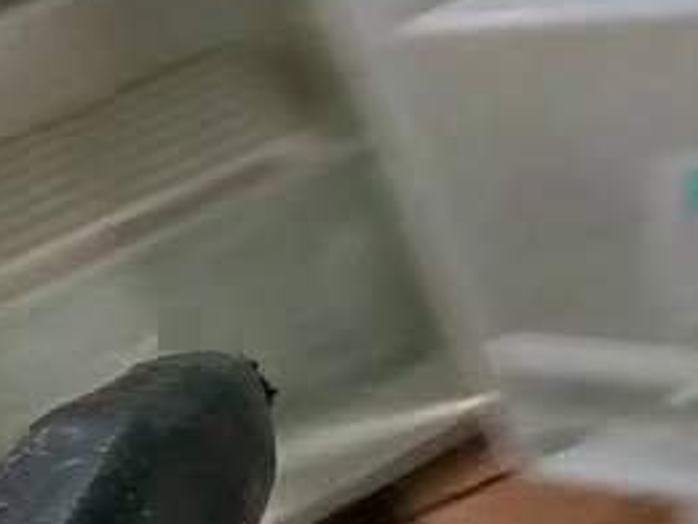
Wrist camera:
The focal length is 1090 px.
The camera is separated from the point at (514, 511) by 34.5in.
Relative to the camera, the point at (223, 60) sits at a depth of 40.0in.
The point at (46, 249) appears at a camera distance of 33.0in.
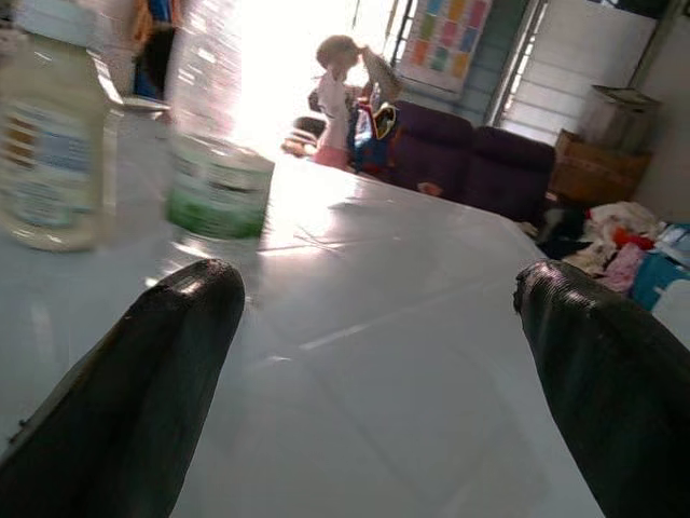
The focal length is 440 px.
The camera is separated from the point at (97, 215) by 10.6in.
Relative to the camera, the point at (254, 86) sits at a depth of 8.5in.
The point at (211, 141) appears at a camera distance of 8.6in.
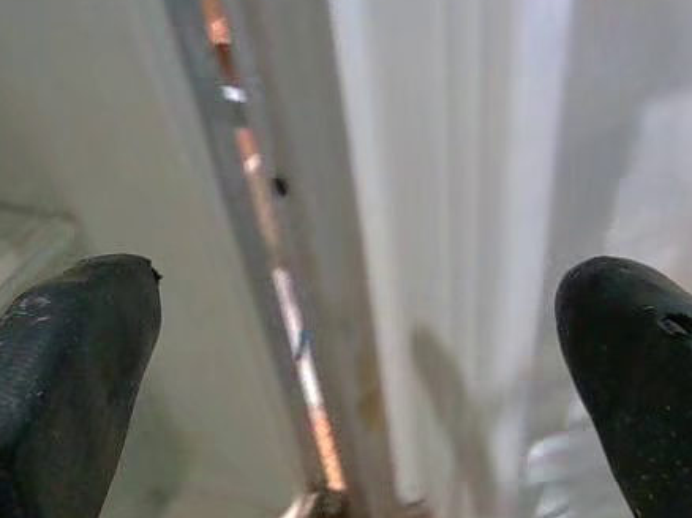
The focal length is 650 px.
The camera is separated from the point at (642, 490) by 3.2in.
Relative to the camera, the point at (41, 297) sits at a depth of 3.0in.
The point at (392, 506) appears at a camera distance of 15.3in.
